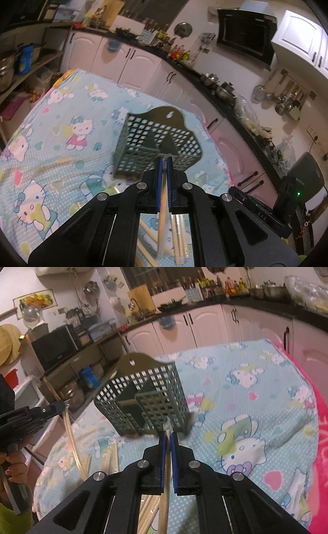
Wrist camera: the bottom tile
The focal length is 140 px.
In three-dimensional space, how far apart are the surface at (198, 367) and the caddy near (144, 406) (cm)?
About 28.2 centimetres

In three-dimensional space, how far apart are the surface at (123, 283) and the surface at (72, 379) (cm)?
About 176.1 centimetres

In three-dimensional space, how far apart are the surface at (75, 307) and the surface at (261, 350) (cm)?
About 149.4 centimetres

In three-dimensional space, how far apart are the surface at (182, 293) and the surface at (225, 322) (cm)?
About 83.2 centimetres

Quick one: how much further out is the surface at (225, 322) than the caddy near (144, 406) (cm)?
About 106.3 centimetres

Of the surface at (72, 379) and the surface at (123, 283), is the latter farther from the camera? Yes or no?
Yes

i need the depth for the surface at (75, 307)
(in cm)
About 94.0 centimetres

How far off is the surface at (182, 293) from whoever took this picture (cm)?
About 159.0 centimetres

